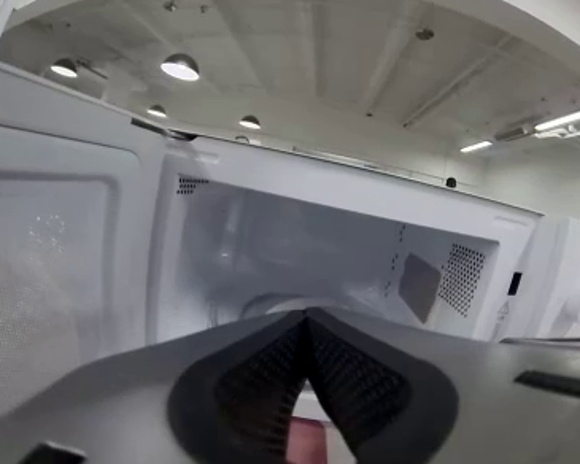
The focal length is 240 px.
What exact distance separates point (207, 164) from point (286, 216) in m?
0.27

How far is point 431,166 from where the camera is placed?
13.049 ft

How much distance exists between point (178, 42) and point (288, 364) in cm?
375.5

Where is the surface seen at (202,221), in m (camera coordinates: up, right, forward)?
(0.012, -0.115, 0.309)

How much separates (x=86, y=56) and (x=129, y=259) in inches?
188.80

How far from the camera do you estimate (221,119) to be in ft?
12.47

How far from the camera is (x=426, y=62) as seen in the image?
207.5 cm

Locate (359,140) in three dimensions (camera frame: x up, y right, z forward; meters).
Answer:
(1.601, 1.249, 3.950)

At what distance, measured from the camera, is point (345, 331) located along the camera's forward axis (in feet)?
0.30

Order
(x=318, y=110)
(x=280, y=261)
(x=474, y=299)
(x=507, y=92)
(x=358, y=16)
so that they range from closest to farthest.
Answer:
1. (x=474, y=299)
2. (x=280, y=261)
3. (x=358, y=16)
4. (x=507, y=92)
5. (x=318, y=110)

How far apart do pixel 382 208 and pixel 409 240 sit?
231 mm

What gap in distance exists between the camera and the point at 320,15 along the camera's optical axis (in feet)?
5.88

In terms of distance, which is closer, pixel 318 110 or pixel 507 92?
pixel 507 92

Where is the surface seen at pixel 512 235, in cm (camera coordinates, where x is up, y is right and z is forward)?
(-1.1, 19.3, 16.6)

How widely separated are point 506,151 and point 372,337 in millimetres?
5335

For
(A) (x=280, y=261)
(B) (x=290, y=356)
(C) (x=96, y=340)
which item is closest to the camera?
(B) (x=290, y=356)

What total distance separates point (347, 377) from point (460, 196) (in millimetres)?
157

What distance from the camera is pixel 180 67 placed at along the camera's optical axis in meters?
1.99

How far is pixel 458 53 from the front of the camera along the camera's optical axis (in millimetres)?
1764

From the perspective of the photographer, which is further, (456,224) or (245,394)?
(456,224)

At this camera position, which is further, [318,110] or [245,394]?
[318,110]

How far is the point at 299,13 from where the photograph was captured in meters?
1.81

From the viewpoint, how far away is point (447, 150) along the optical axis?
12.804 ft
